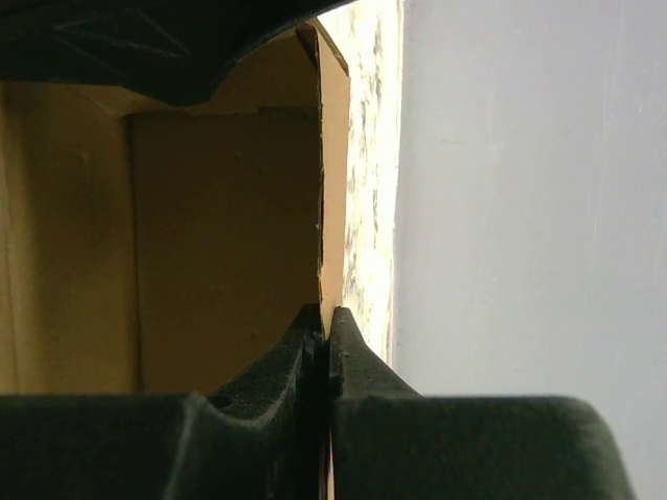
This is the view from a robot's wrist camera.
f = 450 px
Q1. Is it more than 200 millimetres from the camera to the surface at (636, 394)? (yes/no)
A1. yes

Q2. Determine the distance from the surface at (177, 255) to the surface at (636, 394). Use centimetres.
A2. Straight line: 57.5 centimetres.

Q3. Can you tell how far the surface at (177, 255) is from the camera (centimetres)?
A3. Its depth is about 18.6 centimetres.

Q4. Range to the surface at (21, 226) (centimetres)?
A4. Its depth is about 14.1 centimetres.

